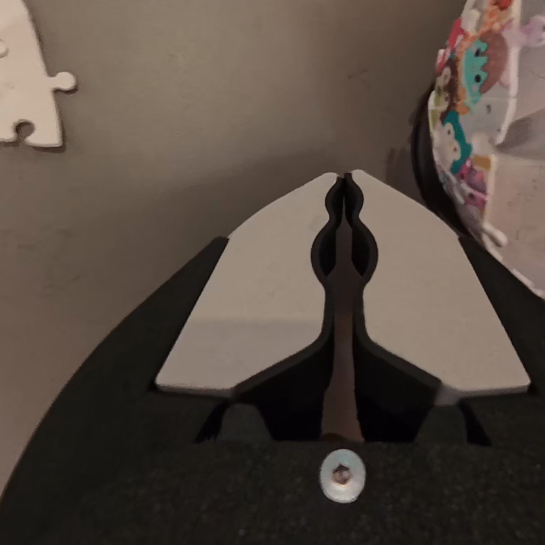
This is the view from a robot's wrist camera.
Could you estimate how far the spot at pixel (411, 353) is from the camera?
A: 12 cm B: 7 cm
B
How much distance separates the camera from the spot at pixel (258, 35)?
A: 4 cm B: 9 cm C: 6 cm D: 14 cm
D
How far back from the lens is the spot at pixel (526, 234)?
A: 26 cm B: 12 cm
B
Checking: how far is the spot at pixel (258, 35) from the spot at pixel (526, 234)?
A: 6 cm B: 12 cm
B
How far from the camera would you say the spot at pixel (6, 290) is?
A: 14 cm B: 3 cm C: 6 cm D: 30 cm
A
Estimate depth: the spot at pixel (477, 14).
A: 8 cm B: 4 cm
A
